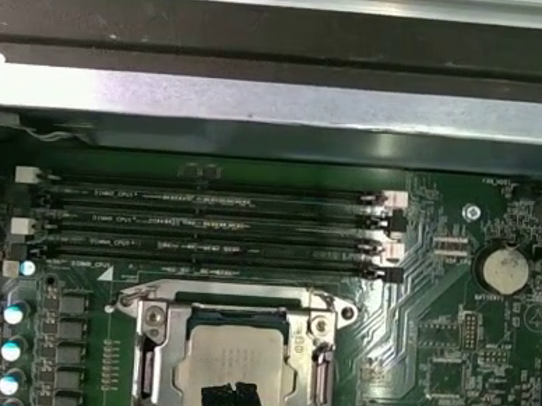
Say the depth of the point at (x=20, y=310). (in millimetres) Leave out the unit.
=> 213
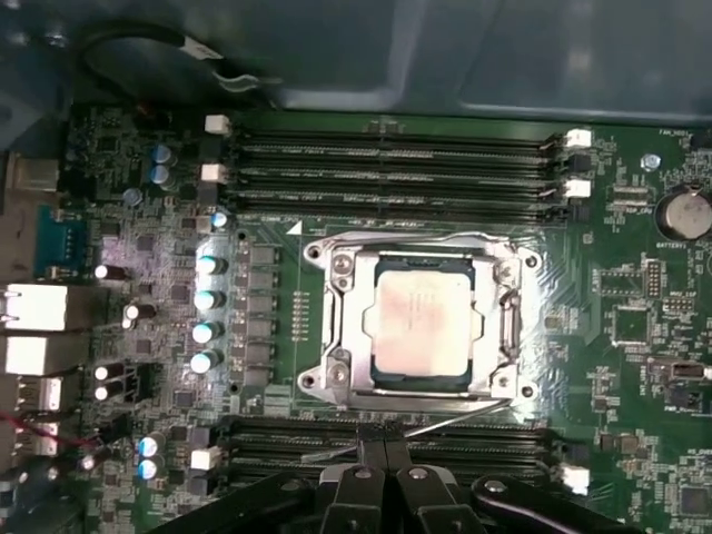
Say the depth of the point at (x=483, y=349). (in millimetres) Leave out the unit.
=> 183
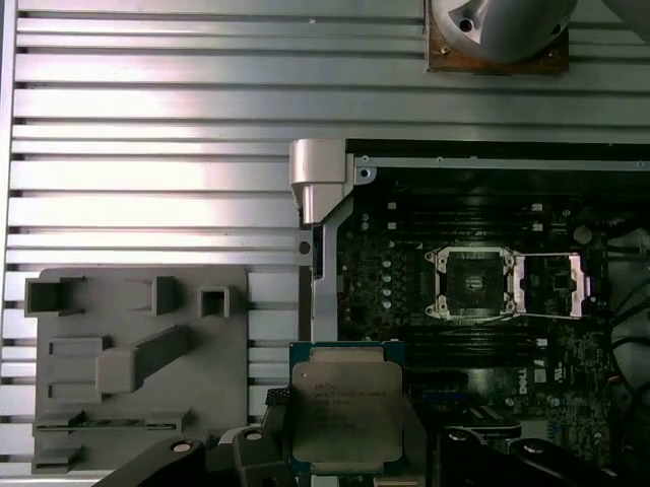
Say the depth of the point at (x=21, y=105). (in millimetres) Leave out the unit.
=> 436
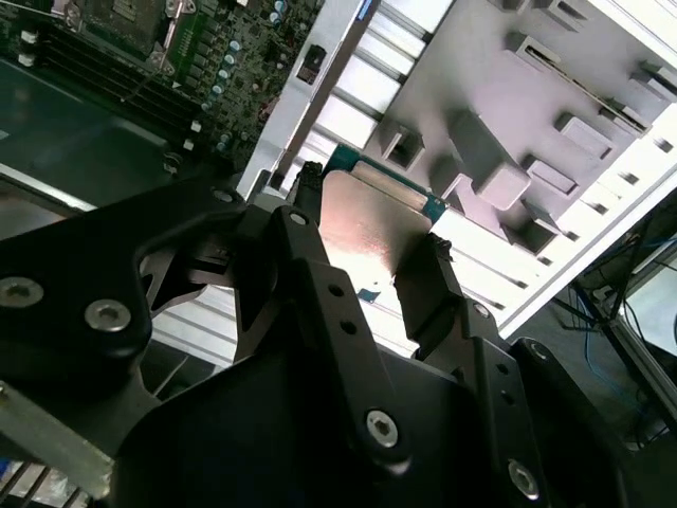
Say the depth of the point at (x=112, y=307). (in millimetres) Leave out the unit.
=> 65
